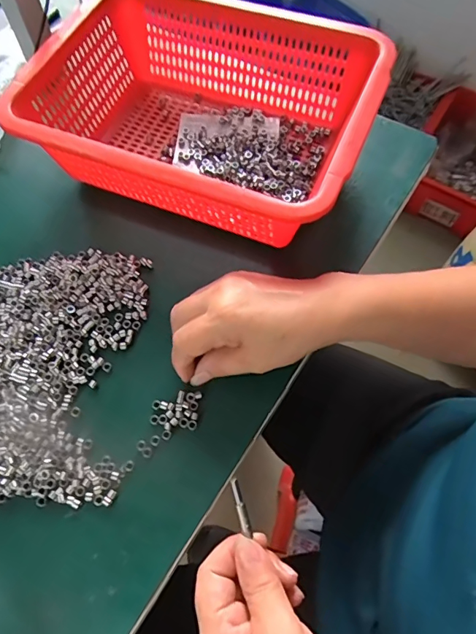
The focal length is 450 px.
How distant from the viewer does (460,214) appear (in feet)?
4.399

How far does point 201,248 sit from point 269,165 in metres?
0.119

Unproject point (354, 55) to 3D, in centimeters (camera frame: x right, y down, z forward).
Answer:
(11.1, -25.0, 43.5)

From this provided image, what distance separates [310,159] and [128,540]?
391 mm

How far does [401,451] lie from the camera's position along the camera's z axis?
17.25 inches

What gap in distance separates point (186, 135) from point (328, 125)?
155mm

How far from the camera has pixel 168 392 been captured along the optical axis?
14.46 inches

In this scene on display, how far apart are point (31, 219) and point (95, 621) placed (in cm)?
36.4

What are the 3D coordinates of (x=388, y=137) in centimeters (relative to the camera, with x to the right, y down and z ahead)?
(17.0, -20.3, 51.5)

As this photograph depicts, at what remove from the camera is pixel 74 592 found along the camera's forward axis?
308 mm

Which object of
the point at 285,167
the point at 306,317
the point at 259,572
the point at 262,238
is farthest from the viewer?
the point at 285,167

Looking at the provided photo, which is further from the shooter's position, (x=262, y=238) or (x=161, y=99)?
(x=161, y=99)

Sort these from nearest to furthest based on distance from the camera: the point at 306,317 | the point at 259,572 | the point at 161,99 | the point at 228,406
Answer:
the point at 259,572
the point at 306,317
the point at 228,406
the point at 161,99

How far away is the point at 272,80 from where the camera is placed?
48.7 centimetres

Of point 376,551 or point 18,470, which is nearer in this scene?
point 18,470

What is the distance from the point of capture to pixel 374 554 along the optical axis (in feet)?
1.213

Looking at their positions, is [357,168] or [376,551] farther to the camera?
[357,168]

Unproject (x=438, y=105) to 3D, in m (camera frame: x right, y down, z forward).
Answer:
(0.672, -0.712, 1.540)

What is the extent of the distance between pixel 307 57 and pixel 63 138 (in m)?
0.256

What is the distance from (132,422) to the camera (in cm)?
35.8

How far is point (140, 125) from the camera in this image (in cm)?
50.9

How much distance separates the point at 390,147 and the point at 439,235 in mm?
1023

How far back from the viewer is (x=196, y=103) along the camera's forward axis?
51.8cm
